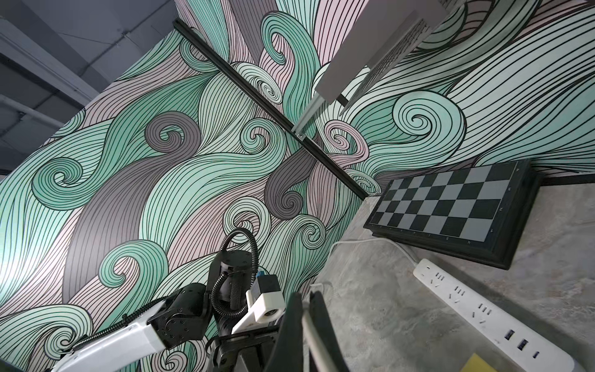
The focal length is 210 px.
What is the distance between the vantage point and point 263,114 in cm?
82.4

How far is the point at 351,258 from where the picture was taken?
0.678 metres

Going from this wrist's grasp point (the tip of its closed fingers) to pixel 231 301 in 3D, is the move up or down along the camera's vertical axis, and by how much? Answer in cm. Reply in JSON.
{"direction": "down", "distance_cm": 12.7}

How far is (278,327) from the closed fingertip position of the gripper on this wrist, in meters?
0.280

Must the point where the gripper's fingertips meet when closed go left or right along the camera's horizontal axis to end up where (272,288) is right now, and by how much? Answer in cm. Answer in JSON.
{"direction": "left", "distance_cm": 4.2}

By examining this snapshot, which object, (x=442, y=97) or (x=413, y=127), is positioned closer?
(x=442, y=97)

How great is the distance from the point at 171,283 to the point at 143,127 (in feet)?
1.646

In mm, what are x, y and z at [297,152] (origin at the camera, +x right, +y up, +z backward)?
(-22, 120, -853)

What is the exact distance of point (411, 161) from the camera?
572mm

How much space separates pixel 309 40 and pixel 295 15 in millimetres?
55

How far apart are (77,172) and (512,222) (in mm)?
1086

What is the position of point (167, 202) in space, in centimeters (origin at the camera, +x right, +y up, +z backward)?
(-46.2, -5.9, -71.2)

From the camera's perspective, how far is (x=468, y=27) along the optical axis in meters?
0.292

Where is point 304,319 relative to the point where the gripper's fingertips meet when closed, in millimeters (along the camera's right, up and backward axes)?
(0, 4, 18)

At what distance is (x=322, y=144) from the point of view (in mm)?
815

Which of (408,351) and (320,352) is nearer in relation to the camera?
(320,352)

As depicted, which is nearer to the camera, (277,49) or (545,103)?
(545,103)

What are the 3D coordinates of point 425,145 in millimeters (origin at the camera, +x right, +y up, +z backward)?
(290, 86, -497)

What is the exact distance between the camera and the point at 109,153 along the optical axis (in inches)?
26.60

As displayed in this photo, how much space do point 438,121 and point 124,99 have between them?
3.044ft

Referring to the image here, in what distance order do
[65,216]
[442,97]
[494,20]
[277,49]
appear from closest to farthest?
[494,20]
[442,97]
[277,49]
[65,216]

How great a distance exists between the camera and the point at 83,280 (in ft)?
2.080

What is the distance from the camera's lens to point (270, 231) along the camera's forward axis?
2.640ft

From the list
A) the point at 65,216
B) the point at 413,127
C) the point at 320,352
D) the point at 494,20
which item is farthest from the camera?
the point at 65,216

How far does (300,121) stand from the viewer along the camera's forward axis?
0.706 m

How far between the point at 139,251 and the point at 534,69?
1000 mm

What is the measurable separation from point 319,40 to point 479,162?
16.76 inches
